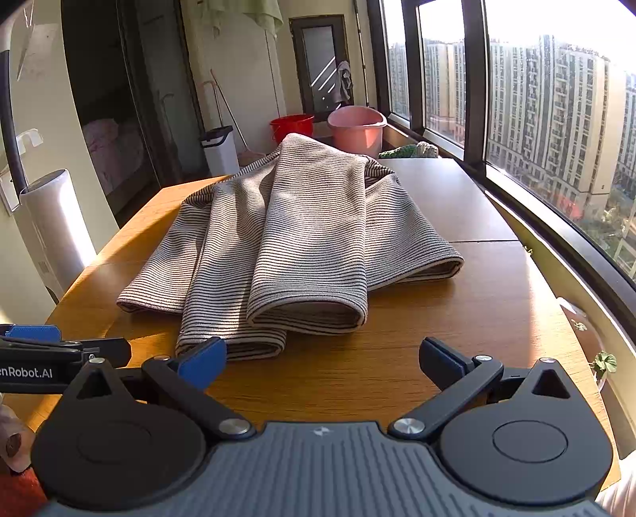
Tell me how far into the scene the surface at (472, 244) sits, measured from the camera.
around 11.0 inches
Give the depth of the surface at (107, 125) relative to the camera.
around 58.1 inches
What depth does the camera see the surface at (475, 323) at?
around 8.0 inches
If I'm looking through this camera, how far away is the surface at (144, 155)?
around 80.4 inches
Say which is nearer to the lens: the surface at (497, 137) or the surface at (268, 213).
the surface at (268, 213)
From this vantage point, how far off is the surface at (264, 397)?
around 7.2 inches
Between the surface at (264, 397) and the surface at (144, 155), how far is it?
around 101.5 inches
